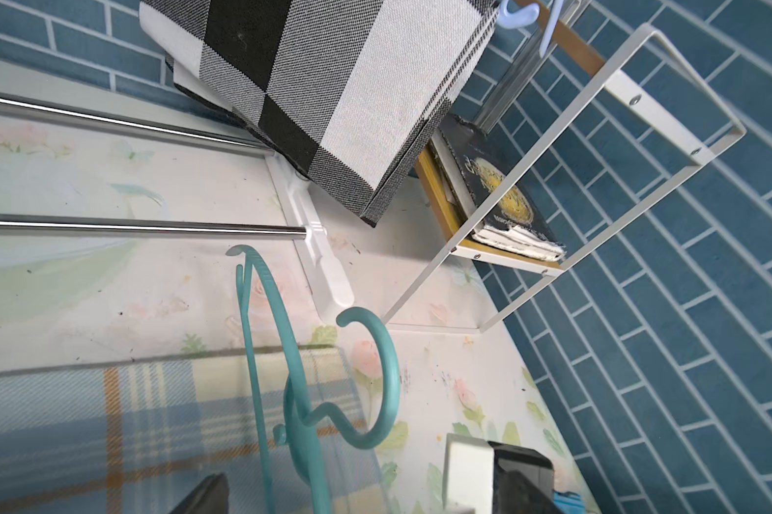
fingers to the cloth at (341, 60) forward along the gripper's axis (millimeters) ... 288
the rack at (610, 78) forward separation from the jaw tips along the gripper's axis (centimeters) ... 20.3
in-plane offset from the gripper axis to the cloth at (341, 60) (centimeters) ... left 1.9, up 12.7
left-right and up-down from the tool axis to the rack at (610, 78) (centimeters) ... right 17.2, up 10.7
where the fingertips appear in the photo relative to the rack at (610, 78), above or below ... below
